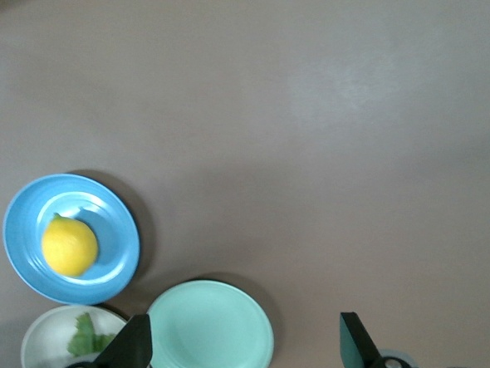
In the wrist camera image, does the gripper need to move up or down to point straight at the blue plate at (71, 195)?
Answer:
up
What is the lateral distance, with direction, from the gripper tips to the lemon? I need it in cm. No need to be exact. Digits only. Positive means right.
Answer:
-25
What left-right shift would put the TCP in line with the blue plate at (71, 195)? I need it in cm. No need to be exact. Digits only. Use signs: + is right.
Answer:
-27
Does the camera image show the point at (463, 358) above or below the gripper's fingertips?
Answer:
below
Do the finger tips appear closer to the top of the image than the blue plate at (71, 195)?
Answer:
no
